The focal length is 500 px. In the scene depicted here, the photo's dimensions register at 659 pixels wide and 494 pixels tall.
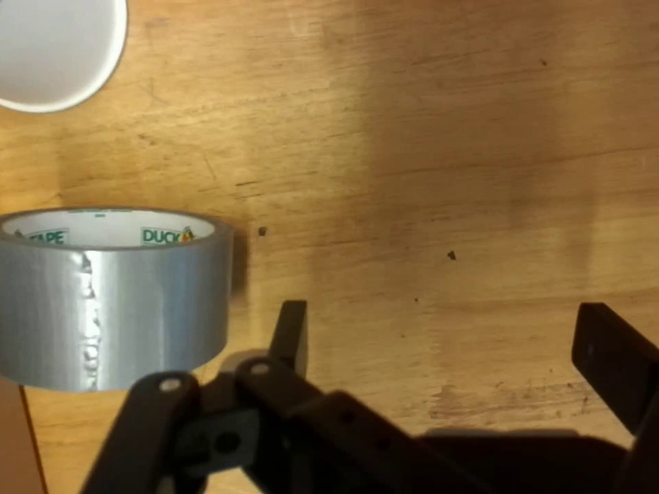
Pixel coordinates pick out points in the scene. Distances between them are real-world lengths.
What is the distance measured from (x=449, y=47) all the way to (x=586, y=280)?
128 mm

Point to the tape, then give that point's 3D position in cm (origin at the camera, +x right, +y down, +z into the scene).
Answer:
(106, 315), at (-7.5, 2.3, 17.3)

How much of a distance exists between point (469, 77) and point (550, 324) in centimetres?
12.6

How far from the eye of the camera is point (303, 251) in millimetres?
247

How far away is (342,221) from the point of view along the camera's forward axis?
0.24m

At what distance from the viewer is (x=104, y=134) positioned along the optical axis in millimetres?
242

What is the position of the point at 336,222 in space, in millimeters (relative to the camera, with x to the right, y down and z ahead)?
(3, -12, 243)

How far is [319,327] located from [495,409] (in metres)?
0.10

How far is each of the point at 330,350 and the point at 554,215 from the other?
0.420 ft

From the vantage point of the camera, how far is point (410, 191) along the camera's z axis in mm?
237

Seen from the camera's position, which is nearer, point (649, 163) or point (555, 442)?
point (555, 442)

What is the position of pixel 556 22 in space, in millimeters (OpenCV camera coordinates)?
(99, -98, 217)

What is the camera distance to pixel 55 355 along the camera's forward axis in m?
0.17

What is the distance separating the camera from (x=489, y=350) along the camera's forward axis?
0.25m

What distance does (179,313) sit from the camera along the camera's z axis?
185 mm

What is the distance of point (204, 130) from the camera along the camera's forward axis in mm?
238

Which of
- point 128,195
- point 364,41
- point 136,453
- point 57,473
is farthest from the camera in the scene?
point 57,473

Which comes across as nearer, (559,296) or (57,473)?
(559,296)
